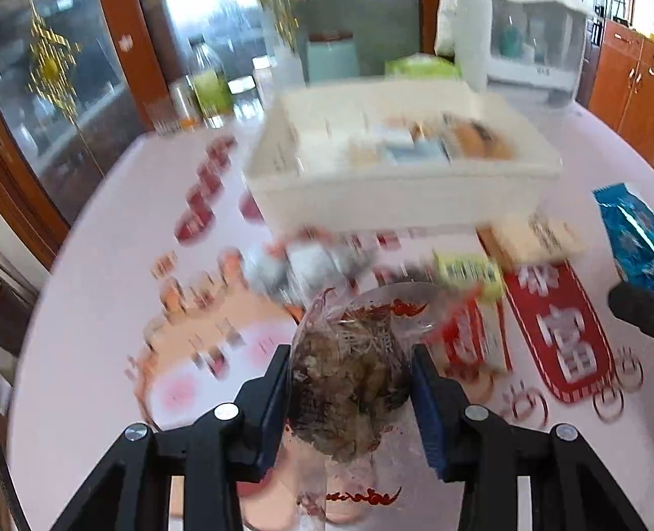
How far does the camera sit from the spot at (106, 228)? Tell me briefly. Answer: The depth of the spot at (106, 228) is 16.4 inches.
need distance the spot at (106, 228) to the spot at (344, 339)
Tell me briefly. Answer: Measured point to point, the spot at (106, 228) and the spot at (344, 339) are 19.5 inches apart.
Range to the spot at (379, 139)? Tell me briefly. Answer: Along the camera's viewing axis, the spot at (379, 139) is 13.9 inches out.
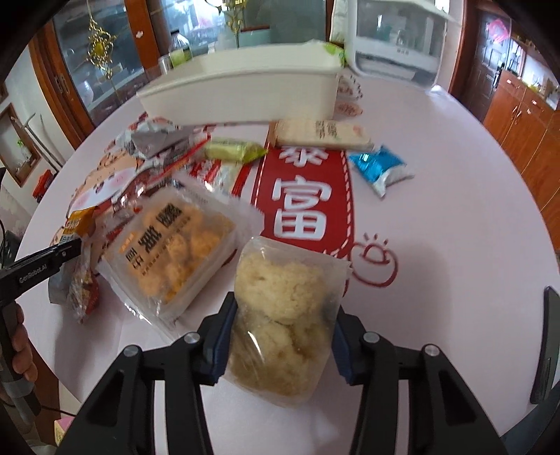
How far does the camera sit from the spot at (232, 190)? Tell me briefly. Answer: The depth of the spot at (232, 190) is 7.7 inches.
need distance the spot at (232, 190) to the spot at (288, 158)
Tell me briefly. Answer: Measured point to point, the spot at (232, 190) and the spot at (288, 158) are 3.0 inches apart.
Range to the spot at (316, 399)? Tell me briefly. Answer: Along the camera's viewing axis, the spot at (316, 399) is 4.4 inches out.
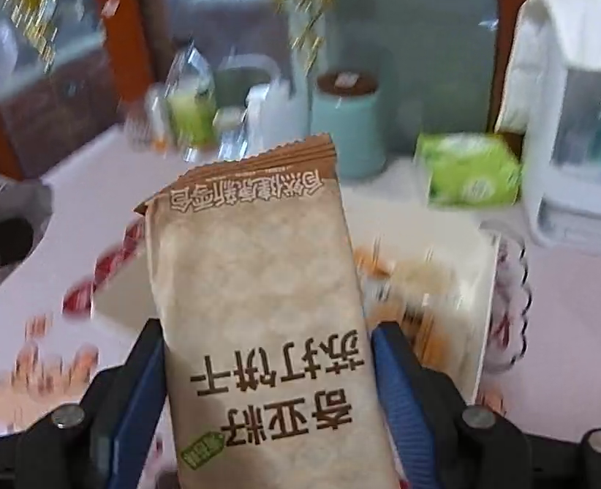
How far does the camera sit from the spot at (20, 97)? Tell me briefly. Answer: The depth of the spot at (20, 97) is 46.5 inches.
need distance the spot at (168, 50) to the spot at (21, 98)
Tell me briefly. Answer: Measured point to point, the spot at (168, 50) and the spot at (21, 98) are 32.1 inches apart.
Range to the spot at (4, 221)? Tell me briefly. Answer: Along the camera's viewing axis, the spot at (4, 221) is 6.0 inches out.
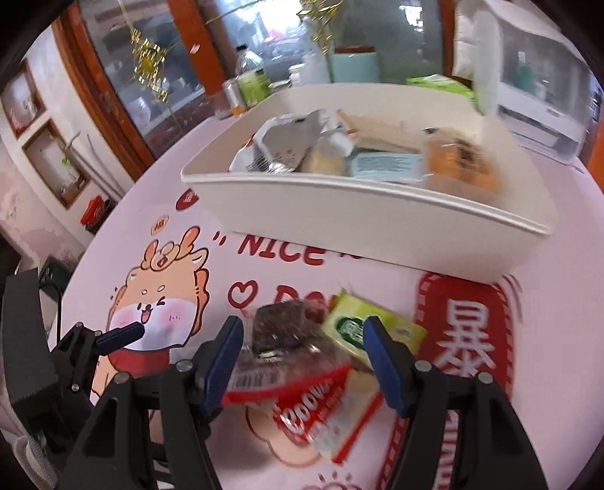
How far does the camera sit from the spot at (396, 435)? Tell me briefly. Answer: The depth of the spot at (396, 435) is 4.5 inches.
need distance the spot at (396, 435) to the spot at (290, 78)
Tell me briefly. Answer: Measured point to point, the spot at (396, 435) and the spot at (290, 78) are 25.2 inches apart.
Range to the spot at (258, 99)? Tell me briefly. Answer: Along the camera's viewing axis, the spot at (258, 99) is 18.3 inches out.
